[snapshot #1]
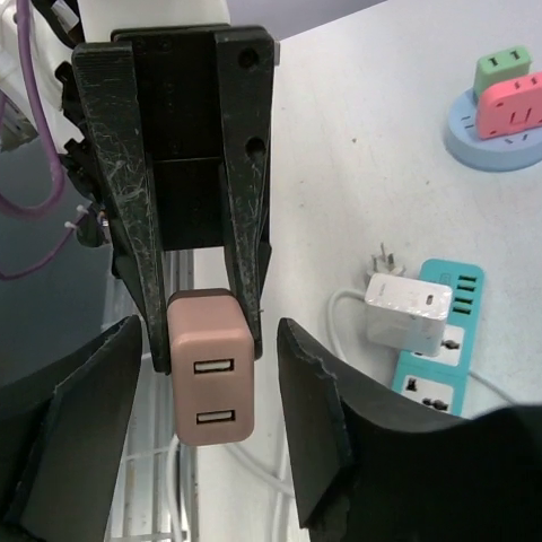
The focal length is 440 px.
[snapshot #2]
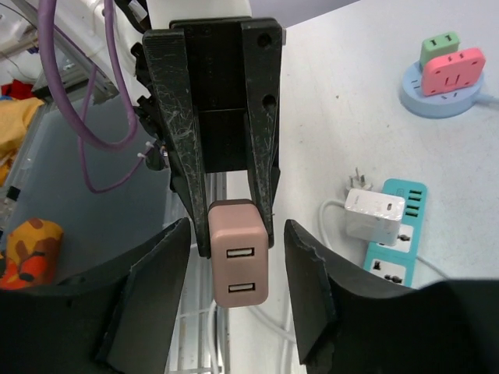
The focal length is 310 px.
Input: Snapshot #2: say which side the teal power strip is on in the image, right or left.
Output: Right.
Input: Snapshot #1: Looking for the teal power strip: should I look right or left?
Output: Right.
